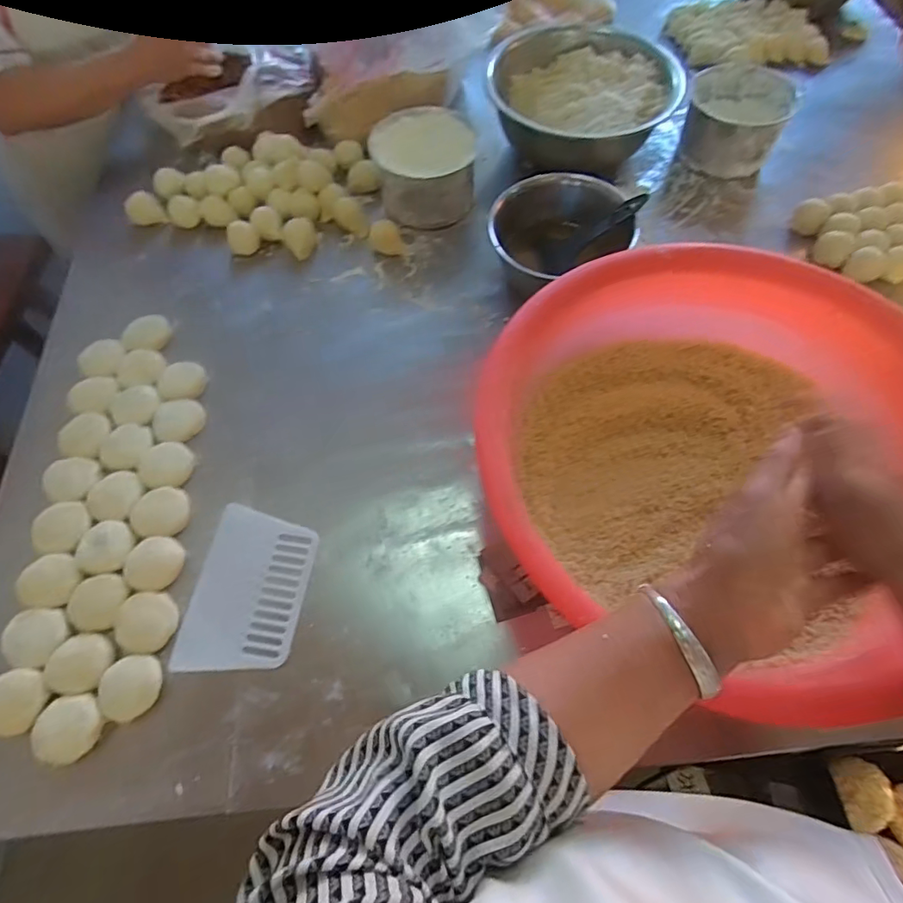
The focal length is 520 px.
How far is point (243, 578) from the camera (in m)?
0.536
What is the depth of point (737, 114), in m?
0.767
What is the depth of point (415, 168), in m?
0.716
